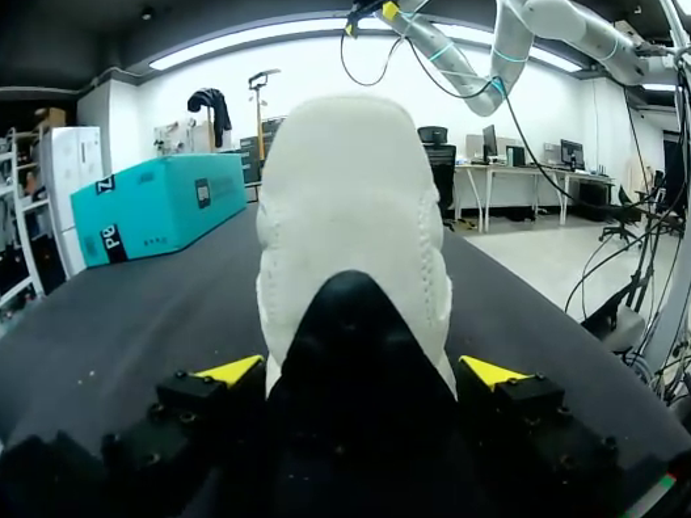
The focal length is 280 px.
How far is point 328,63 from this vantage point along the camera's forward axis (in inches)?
103.60

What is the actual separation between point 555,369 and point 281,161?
15.8 centimetres

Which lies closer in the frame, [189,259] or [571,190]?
[189,259]

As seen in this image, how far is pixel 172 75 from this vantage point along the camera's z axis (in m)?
2.496

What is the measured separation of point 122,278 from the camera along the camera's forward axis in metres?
0.305

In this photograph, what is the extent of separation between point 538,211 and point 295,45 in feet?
12.979

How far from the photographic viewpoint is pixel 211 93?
2.082m

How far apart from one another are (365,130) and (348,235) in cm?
2.7

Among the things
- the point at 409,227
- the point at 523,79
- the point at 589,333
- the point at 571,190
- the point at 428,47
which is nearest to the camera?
the point at 409,227

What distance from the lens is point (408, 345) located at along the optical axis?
0.066 m

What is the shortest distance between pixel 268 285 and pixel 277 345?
0.018 meters

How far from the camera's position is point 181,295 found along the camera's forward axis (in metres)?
0.237

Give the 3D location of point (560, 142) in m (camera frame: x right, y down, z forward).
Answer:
(3.175, -1.779, 2.915)

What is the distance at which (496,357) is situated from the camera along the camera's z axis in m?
0.128

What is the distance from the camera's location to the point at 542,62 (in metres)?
2.519

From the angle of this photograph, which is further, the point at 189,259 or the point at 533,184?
the point at 533,184

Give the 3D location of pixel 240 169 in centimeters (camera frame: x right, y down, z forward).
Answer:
(-29.2, -24.8, 70.2)

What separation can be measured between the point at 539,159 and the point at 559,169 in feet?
1.276

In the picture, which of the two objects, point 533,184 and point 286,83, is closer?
point 286,83

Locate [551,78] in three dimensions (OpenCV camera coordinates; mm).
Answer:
(3051, -2779, 2595)

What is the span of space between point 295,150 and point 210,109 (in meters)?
2.945

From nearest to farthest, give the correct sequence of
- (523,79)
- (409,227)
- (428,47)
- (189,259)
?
(409,227), (189,259), (428,47), (523,79)

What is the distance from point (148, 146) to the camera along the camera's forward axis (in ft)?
9.320
